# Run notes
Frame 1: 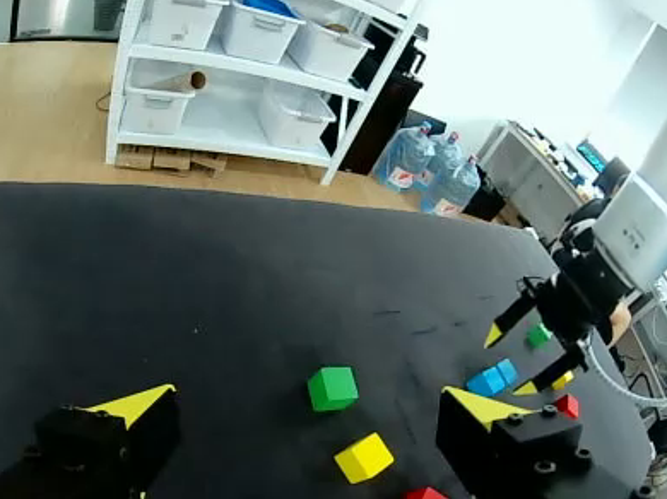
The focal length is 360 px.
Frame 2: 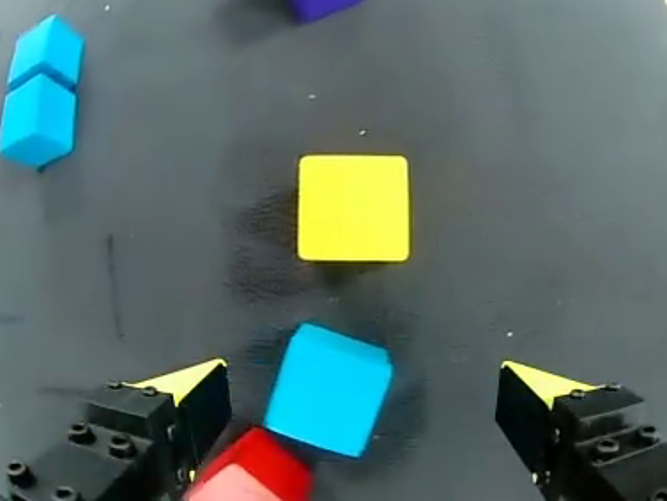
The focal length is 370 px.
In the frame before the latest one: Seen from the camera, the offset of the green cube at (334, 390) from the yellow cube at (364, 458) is 1 in left, 2 in up and 1 in forward.
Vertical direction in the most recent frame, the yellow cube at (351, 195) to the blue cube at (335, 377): down.
